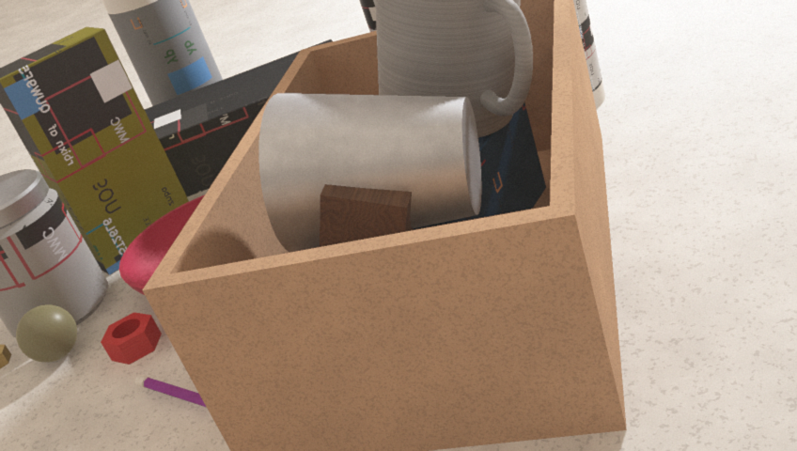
Depth difference? the nut located at (131, 338) vs. the cup located at (367, 157).

14.5 centimeters

What is the distance between the cup located at (367, 157) and the mug located at (457, 54), measured point to point?

10.2 centimeters

What's farther from the viewpoint: the mug located at (457, 54) or the ball located at (46, 334)?

the ball

Of the spot at (101, 195) and the spot at (146, 334), which is a longer way from the camera?

the spot at (101, 195)

Find the depth of the spot at (754, 341).

43.2 centimeters

Report the depth difference of the spot at (620, 335) with respect to the spot at (567, 372).

6.9 centimeters

Find the depth of the spot at (316, 141).

44.1 centimeters

From this vantage point, how far off is the spot at (725, 96)?

65.2 centimeters

